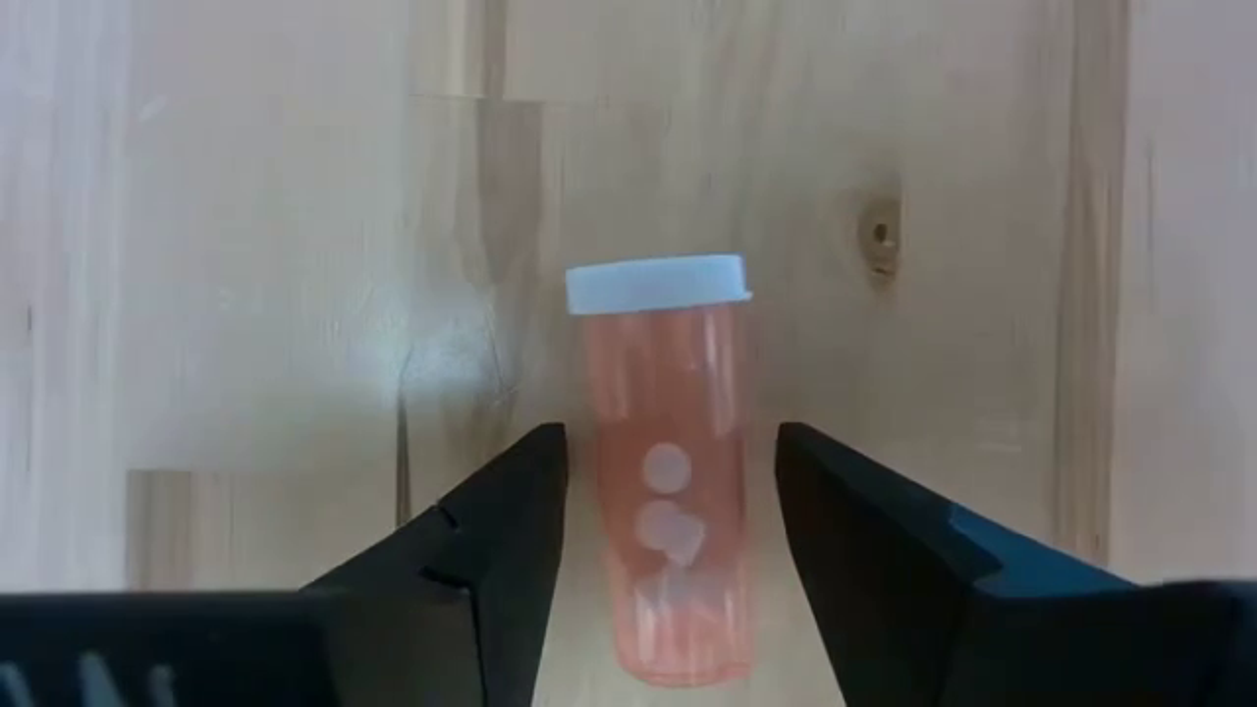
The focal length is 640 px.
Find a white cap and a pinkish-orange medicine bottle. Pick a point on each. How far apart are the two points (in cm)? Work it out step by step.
White cap: pixel (688, 281), depth ~ 10.2 cm
Pinkish-orange medicine bottle: pixel (656, 307), depth ~ 10.1 cm
Offset across the image ~ 0.7 cm
Depth offset = 10.2 - 10.1 = 0.1 cm
Total distance = sqrt(offset across the image**2 + depth offset**2) = sqrt(0.7**2 + 0.1**2) = 0.7 cm
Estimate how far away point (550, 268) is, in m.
0.106
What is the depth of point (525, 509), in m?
0.075
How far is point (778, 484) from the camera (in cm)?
10.9
